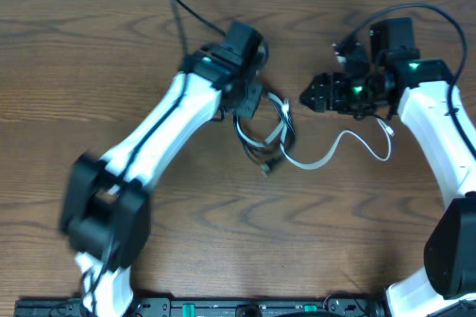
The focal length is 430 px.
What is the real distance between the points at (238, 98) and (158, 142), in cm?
24.2
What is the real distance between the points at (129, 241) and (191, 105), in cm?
18.4
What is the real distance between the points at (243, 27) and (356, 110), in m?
0.257
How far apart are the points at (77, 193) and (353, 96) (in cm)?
46.6
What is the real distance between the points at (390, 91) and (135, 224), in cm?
38.2
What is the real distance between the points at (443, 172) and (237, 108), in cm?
35.9
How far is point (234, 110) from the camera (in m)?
0.760
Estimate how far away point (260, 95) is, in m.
0.749
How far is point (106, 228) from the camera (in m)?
0.494
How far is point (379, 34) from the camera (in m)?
0.652
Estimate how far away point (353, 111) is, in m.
0.741
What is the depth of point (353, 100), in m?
0.712
